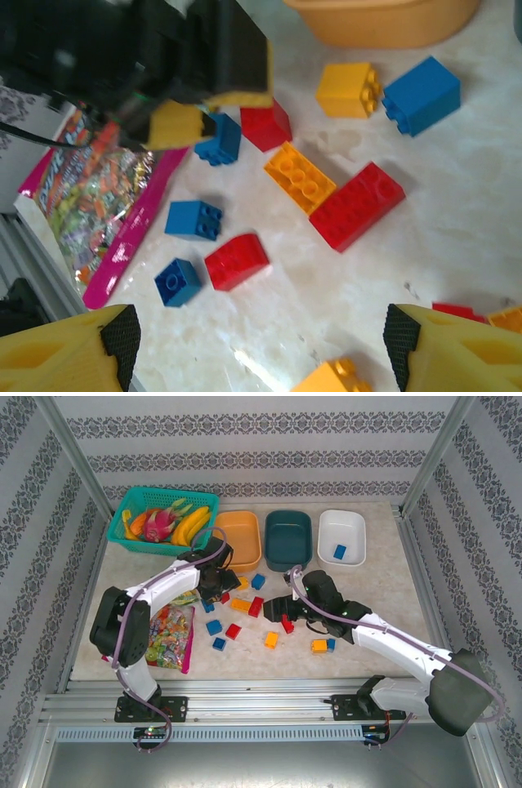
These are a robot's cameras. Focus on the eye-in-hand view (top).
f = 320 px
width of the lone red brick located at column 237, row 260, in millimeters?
I'd estimate 34 mm.

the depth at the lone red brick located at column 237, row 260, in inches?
That's 10.4 in.

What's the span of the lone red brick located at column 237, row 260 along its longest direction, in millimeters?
It measures roughly 51 mm.

